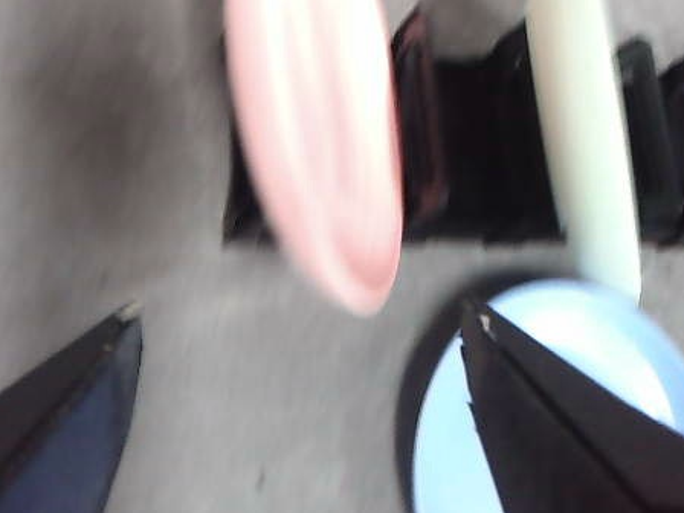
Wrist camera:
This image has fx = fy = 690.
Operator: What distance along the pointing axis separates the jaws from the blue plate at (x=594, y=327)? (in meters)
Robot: About 0.246 meters
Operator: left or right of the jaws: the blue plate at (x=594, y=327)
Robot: Right
